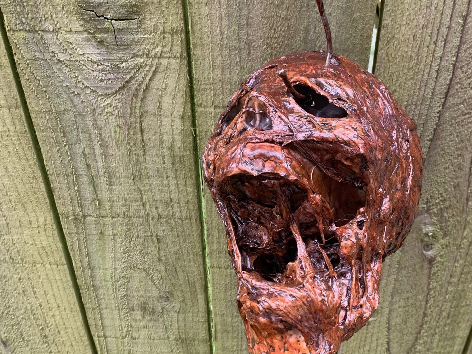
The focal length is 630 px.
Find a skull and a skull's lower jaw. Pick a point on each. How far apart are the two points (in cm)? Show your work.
Skull: pixel (312, 201), depth ≈ 38.5 cm
Skull's lower jaw: pixel (289, 324), depth ≈ 37.5 cm
Difference in the image plane ≈ 7.4 cm
Depth difference = 38.5 - 37.5 = 1.0 cm
Total distance = sqrt(difference in the image plane^2 + depth difference^2) = sqrt(7.4^2 + 1.0^2) = 7.5 cm
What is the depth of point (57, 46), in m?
0.51
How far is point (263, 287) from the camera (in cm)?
37.7
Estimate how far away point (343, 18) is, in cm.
47.9
